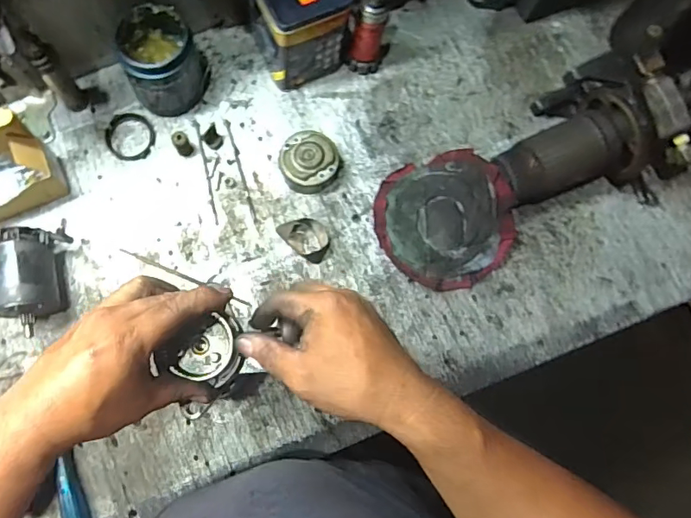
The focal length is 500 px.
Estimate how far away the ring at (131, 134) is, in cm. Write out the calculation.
Edges: (103, 136), (156, 136)
True span ≈ 7.0 cm
Span in pixels = 156 - 103 = 53 px
Distance = focal length * true span / span in pixels = 500 * 7.0 / 53 = 66.0 cm
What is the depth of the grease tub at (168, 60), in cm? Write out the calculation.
Edges: (135, 7), (189, 112)
True span ≈ 14.6 cm
Span in pixels = sqrt((189 - 135)^2 + (112 - 7)^2) = 118 px
Distance = focal length * true span / span in pixels = 500 * 14.6 / 118 = 61.9 cm
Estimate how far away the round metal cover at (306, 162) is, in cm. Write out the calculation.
Edges: (277, 161), (342, 161)
True span ≈ 8.3 cm
Span in pixels = 342 - 277 = 65 px
Distance = focal length * true span / span in pixels = 500 * 8.3 / 65 = 63.8 cm
